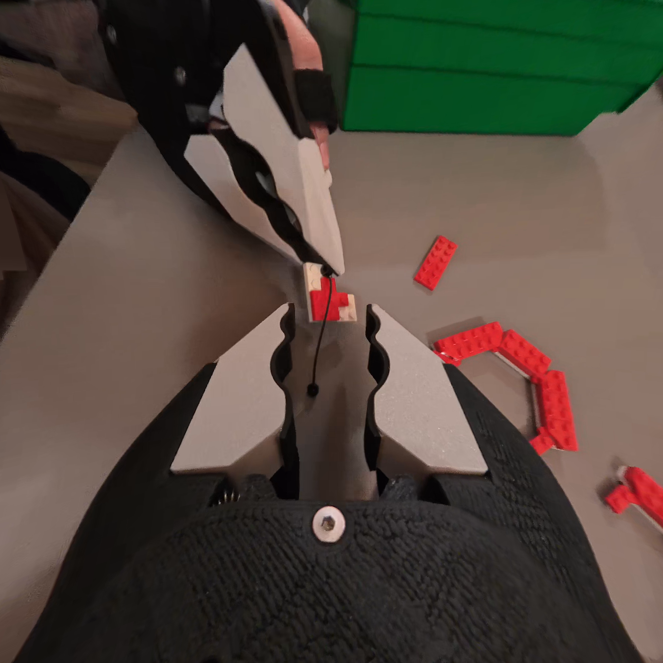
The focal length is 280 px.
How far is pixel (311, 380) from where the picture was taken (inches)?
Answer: Approximately 6.4in.
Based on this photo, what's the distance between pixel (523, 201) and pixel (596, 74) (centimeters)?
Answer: Approximately 11.4cm.
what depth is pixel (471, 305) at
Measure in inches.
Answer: Approximately 7.9in.
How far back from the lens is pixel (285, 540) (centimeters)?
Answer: Approximately 4.8cm.
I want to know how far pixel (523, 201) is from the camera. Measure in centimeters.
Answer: Approximately 24.9cm.
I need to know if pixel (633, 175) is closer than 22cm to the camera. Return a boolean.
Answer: False
